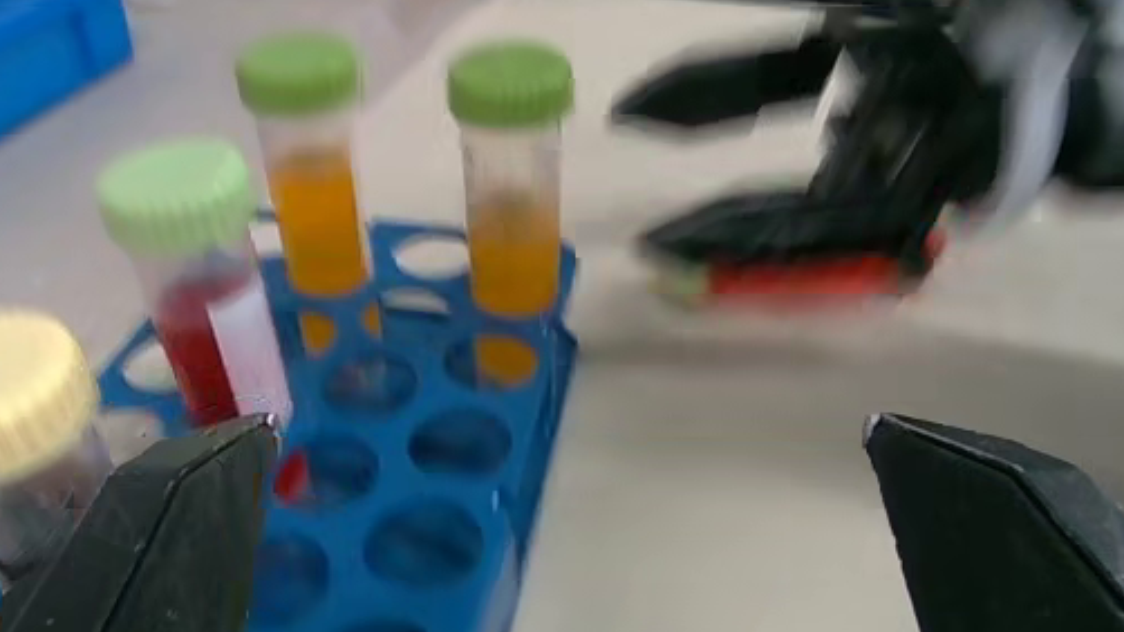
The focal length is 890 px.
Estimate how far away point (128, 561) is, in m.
0.067
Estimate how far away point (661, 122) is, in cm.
31.1
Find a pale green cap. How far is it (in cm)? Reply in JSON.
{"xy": [178, 198], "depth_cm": 19.1}
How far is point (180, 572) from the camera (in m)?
0.073
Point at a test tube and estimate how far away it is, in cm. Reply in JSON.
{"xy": [296, 77], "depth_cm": 24.3}
